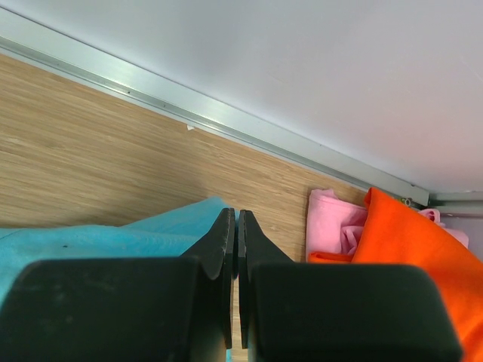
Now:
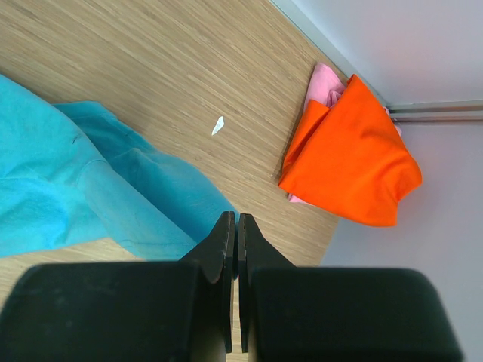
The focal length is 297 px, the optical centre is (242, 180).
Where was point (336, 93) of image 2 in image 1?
[352, 229]
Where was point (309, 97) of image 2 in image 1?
[310, 248]
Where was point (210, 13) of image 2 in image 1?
[114, 190]
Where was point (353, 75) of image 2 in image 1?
[371, 189]
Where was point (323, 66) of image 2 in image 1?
[321, 199]
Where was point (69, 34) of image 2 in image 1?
out of view
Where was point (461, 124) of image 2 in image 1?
out of view
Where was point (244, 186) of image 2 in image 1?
out of view
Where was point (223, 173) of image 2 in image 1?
out of view
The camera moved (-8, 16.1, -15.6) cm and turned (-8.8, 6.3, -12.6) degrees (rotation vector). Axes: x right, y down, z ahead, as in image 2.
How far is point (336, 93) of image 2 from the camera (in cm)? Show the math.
Match in image 1: (352, 229)
Lens distortion: small
With the camera's turn undone = (352, 229) rotated by (8.8, -6.3, 12.6) degrees = (307, 201)
Parallax in y = 201 - 93 = 108 px
Pixels from centre = 201 - 180 = 21 px
Depth = (focal length · move down - pixels from centre · move ahead) / parallax = (297 · 16.1 - 21 · (-15.6)) / 108 = (4781.7 - (-327.6)) / 108 = 5109.3 / 108 = 47.3 cm
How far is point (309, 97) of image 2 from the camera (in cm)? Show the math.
Match in image 1: (310, 248)
Lens distortion: small
With the camera's turn undone = (310, 248) rotated by (8.8, -6.3, 12.6) degrees = (264, 210)
Parallax in y = 210 - 97 = 113 px
Pixels from centre = 210 - 180 = 30 px
Depth = (focal length · move down - pixels from centre · move ahead) / parallax = (297 · 16.1 - 30 · (-15.6)) / 113 = (4781.7 - (-468)) / 113 = 5249.7 / 113 = 46.5 cm
